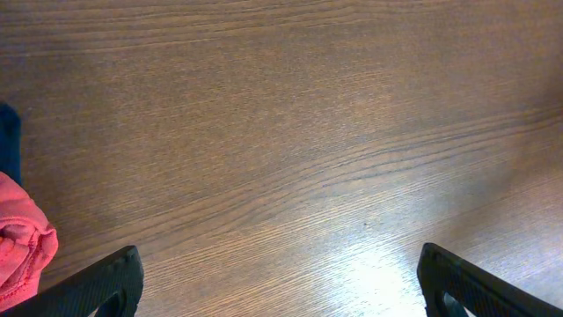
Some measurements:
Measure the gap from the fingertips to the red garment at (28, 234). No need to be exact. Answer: It measures 0.17 metres.
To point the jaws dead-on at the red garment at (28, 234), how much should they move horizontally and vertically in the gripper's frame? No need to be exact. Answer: Shift 0.15 metres left and 0.05 metres down.
